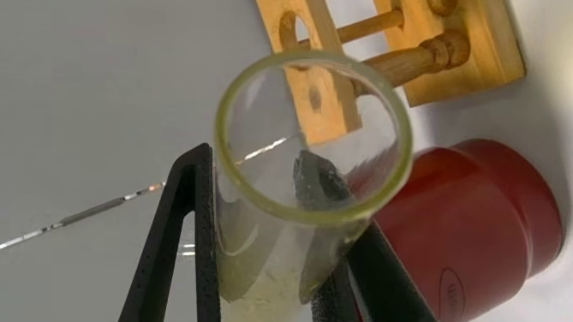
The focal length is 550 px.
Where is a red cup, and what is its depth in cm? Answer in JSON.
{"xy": [468, 222], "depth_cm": 22.2}
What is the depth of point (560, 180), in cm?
23.2
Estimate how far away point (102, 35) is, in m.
0.404
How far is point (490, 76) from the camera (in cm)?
23.0
